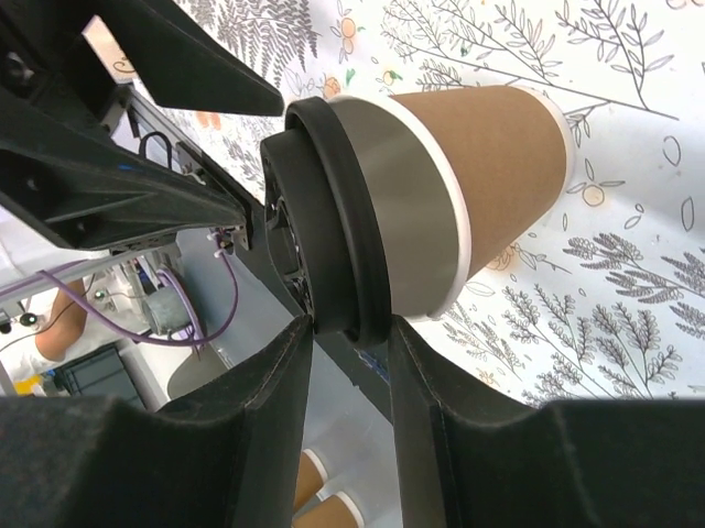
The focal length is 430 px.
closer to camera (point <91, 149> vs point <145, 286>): Point <91, 149>
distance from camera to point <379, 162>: 12.7 cm
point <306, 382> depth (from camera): 13.3 cm
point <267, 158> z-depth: 13.4 cm
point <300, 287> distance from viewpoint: 14.8 cm
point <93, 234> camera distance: 19.8 cm
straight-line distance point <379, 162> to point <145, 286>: 145.0 cm
